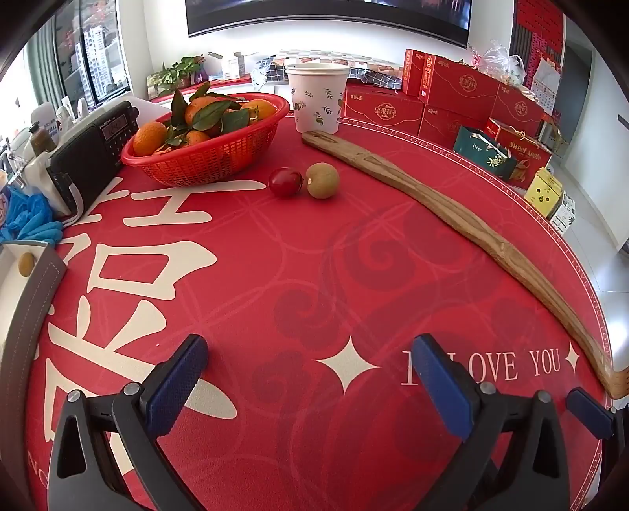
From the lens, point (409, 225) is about 16.3 centimeters away.
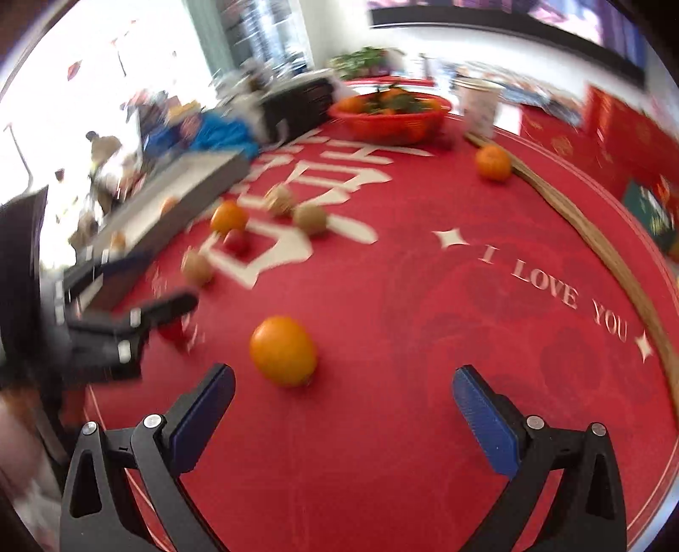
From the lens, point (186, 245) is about 24.7 centimeters away.
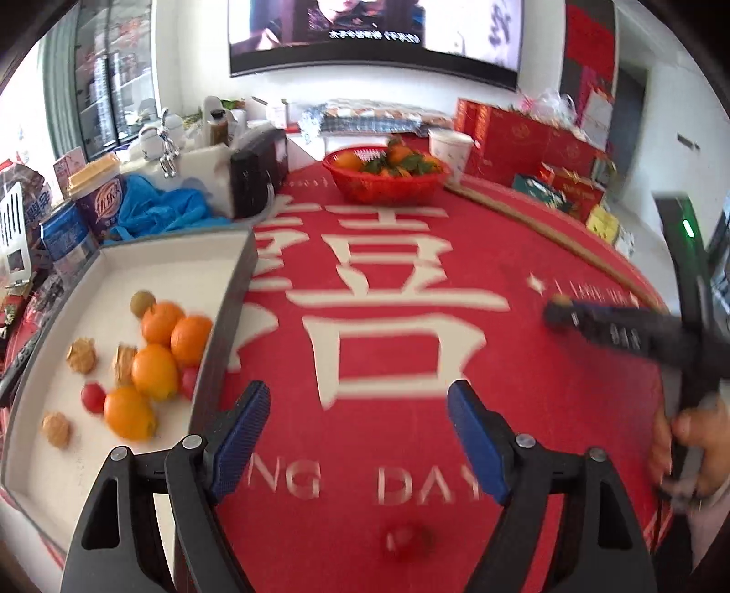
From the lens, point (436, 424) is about 15.2 centimeters away.
